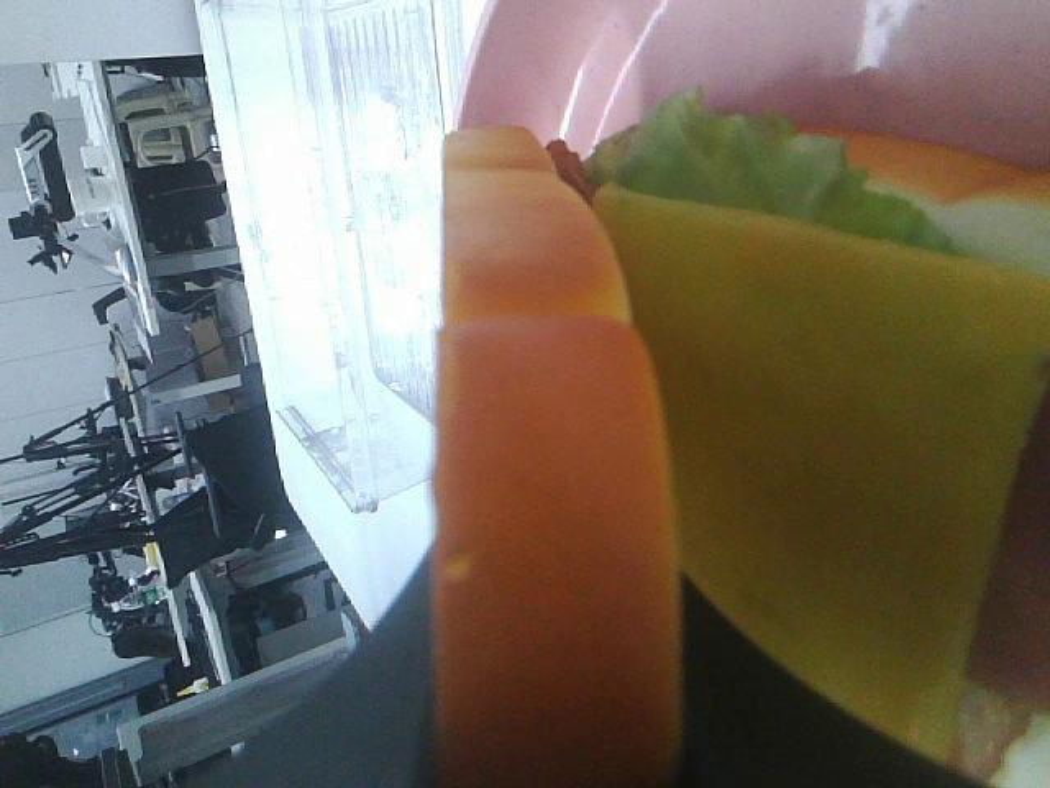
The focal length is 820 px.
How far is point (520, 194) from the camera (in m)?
0.107
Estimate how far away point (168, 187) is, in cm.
249.8
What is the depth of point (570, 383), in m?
0.069
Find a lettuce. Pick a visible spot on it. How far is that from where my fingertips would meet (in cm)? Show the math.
Where the fingertips would meet: pixel (526, 576), depth ≈ 12.0 cm
Lettuce: pixel (698, 155), depth ≈ 13.2 cm
Forward = object depth - fingertip depth = 13.2 - 12.0 = 1.2 cm
Right of the fingertips ≈ 2.8 cm
Down from the fingertips ≈ -6.5 cm
Distance = √(forward² + right² + down²) = √(1.2² + 2.8² + (-6.5)²) = 7.2 cm
